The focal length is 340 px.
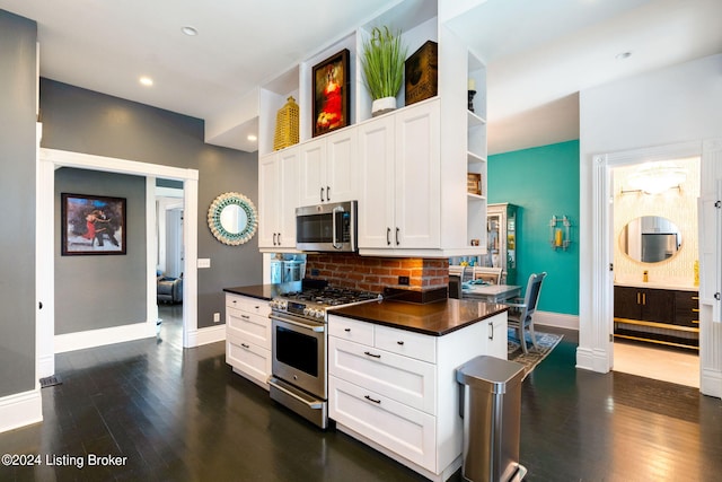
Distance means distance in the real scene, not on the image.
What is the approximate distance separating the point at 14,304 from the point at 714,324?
19.5 feet

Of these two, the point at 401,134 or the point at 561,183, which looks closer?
the point at 401,134

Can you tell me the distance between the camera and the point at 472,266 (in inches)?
239

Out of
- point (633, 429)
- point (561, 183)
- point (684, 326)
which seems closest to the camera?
point (633, 429)

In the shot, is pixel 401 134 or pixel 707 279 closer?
pixel 401 134

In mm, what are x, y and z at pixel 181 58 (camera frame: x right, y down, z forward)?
(-1717, -1744, 3256)

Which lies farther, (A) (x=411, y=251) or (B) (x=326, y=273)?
(B) (x=326, y=273)

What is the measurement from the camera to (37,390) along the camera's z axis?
8.84 ft

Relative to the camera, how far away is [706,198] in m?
3.03

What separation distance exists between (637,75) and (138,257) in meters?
6.60

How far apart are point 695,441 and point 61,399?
16.6ft

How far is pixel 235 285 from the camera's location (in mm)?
5152

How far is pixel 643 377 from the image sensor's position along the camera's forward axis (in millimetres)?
3588

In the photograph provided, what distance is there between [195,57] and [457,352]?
11.3 ft

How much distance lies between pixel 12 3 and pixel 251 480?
12.2 feet

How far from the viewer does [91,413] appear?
278 centimetres

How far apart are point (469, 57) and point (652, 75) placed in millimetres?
2252

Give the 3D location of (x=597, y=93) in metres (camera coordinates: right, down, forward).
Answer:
(2.63, -1.65, 3.80)

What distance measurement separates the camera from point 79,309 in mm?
4484

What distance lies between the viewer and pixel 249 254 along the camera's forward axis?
5277 mm

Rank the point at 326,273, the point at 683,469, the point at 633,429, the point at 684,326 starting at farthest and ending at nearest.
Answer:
the point at 684,326 > the point at 326,273 > the point at 633,429 > the point at 683,469

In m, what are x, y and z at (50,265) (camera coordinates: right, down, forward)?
(-3.30, 0.26, 3.62)

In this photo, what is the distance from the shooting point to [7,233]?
259cm
